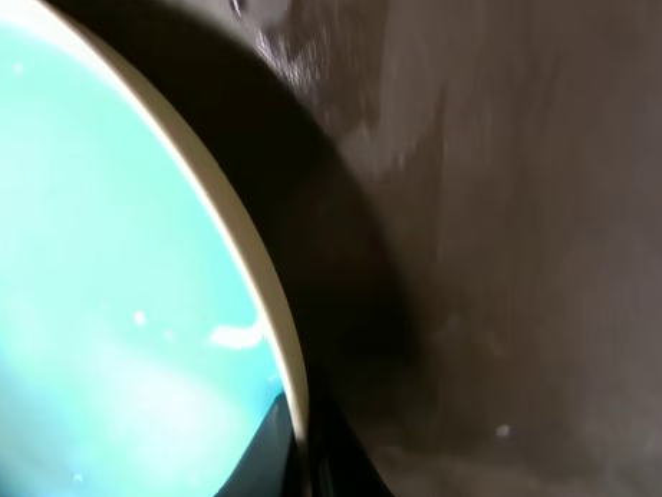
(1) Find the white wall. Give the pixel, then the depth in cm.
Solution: I can't tell, because I don't see any white wall.
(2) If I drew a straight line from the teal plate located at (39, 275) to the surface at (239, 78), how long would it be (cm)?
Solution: 7.5 cm
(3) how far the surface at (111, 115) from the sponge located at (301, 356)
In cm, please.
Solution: I can't answer that: there isn't a sponge in the photo.
